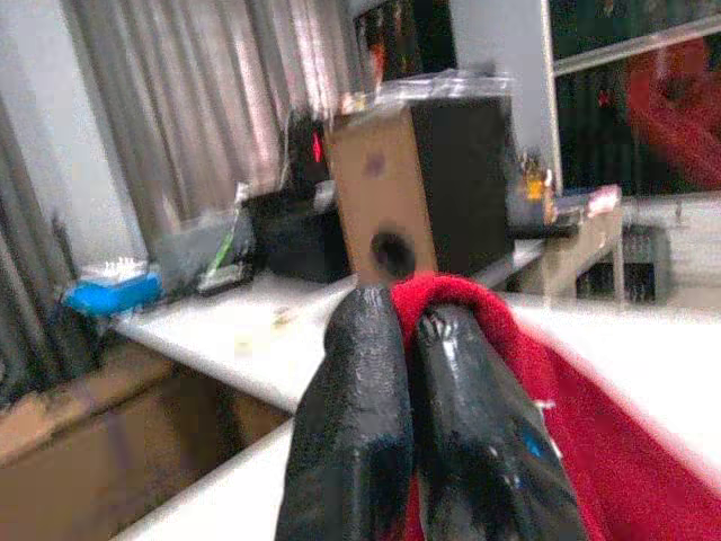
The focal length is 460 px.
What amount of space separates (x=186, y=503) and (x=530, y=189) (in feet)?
3.030

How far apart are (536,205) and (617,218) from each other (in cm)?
29.3

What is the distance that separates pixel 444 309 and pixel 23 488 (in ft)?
3.773

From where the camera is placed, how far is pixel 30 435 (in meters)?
1.006

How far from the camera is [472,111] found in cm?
82.4

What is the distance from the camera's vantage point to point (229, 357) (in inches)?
30.53

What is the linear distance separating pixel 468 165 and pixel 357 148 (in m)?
0.201

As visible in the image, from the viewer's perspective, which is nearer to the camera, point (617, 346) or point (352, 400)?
point (352, 400)

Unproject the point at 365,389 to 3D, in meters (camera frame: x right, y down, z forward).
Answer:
(0.000, 0.016, 0.062)

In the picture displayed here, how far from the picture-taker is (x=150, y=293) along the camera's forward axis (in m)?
1.179

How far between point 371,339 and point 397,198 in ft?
2.482

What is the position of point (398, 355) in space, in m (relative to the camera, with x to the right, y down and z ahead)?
(0.005, 0.013, 0.069)

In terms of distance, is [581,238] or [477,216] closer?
[477,216]

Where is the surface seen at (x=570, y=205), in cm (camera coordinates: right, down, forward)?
(51.3, -16.4, 116.3)

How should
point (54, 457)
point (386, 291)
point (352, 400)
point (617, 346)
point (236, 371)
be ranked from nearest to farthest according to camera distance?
point (352, 400), point (386, 291), point (617, 346), point (236, 371), point (54, 457)

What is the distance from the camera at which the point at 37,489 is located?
0.923 metres

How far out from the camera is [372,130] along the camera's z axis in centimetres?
80.8

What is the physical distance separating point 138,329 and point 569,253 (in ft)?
3.250

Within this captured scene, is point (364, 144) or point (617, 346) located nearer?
point (617, 346)

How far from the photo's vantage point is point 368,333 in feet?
0.234

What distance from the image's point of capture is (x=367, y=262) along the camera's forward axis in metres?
0.912

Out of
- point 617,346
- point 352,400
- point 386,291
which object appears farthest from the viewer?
point 617,346

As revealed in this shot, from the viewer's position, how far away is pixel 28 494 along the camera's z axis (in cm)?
91.5
